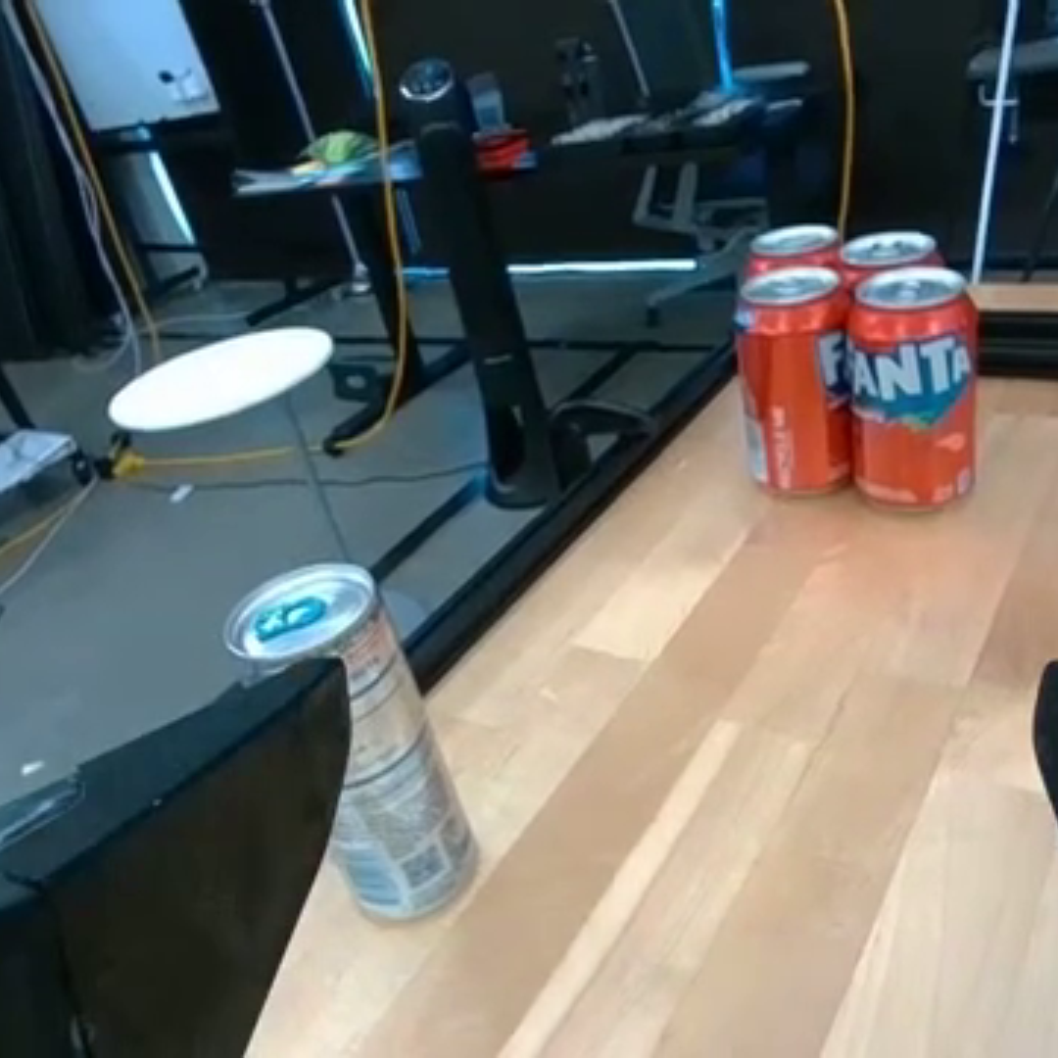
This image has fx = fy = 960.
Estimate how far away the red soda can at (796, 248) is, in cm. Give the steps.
Real size ≈ 5.3 cm
Edge pixels: (750, 254), (838, 243)
Apparent size = √((838 - 750)² + (254 - 243)²) = 89 px
Distance from the camera = focal length × real size / apparent size = 960 × 5.3 / 89 = 57.2 cm
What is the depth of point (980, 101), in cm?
102.4
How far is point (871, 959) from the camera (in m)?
0.316
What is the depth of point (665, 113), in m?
2.466
